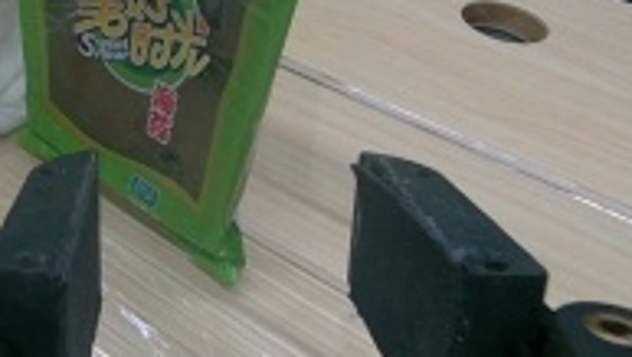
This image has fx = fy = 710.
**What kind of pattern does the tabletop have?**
Pale wood grain

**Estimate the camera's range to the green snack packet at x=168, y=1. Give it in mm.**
211mm

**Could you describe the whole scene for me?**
A green packet with Chinese lettering stands on a pale wood-look table, seen from a gripper's camera. Two dark gripper fingers reach in from the lower part of the view. A round hole is visible in the tabletop further back.

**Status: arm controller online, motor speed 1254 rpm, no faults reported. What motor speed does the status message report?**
The reported motor speed is 1254 rpm.

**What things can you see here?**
I can see a green packet, two dark gripper fingers, a light wooden surface with a round hole, and part of something white at the left edge.

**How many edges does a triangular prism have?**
Nine edges

